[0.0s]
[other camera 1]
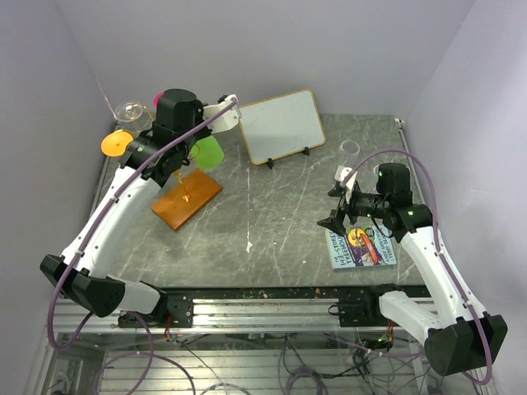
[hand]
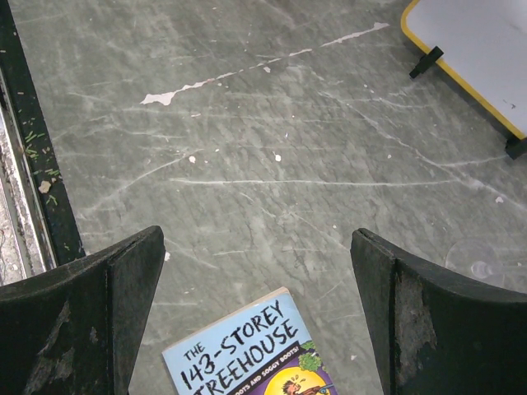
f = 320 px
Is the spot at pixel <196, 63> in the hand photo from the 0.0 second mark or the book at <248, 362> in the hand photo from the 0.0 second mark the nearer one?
the book at <248, 362> in the hand photo from the 0.0 second mark

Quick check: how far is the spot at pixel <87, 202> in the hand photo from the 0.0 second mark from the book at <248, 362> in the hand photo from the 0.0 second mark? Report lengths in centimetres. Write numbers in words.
twenty-three centimetres

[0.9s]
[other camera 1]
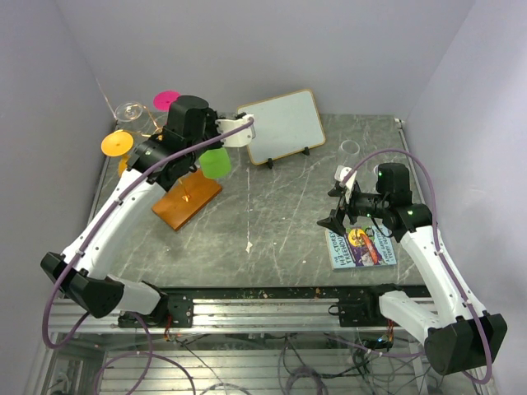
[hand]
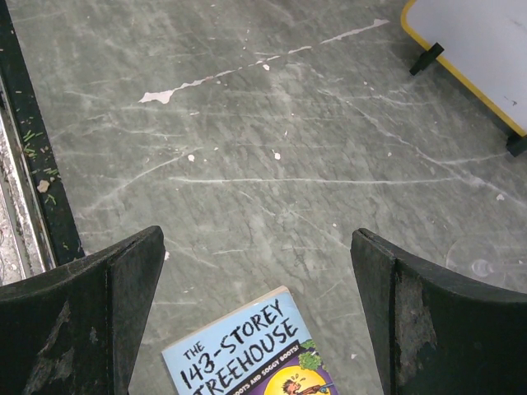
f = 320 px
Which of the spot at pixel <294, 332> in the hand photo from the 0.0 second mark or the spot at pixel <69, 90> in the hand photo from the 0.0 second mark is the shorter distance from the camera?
the spot at pixel <294, 332> in the hand photo from the 0.0 second mark

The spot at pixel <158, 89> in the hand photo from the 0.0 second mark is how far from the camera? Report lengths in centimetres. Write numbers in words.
thirty-seven centimetres

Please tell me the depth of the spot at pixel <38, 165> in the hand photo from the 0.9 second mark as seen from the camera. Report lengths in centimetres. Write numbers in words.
thirty-five centimetres

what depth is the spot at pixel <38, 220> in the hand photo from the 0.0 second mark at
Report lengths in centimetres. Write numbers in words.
thirty-three centimetres

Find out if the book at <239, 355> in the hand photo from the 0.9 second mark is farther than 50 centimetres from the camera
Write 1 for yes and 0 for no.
0

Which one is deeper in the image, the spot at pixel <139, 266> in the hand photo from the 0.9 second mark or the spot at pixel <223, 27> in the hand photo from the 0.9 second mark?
the spot at pixel <223, 27> in the hand photo from the 0.9 second mark

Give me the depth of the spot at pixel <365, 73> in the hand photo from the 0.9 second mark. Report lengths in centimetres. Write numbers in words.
thirty-nine centimetres

